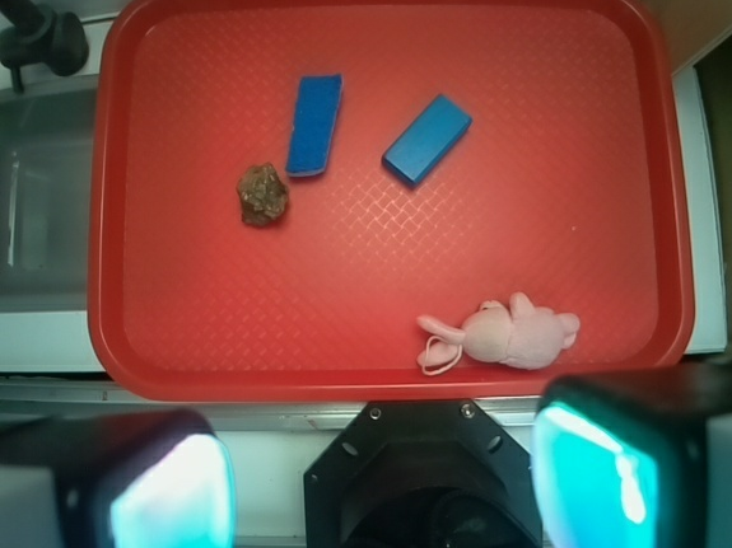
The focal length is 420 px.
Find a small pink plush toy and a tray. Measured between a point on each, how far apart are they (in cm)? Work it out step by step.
Small pink plush toy: pixel (509, 335), depth: about 26.6 cm
Tray: pixel (382, 366), depth: about 28.4 cm
Gap across the image: about 8.4 cm
Depth gap = 28.4 - 26.6 = 1.8 cm
Straight-line distance = sqrt(gap across the image^2 + depth gap^2) = sqrt(8.4^2 + 1.8^2) = 8.6 cm
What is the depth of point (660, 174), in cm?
28.9
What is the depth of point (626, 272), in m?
0.292
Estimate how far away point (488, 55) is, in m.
0.300
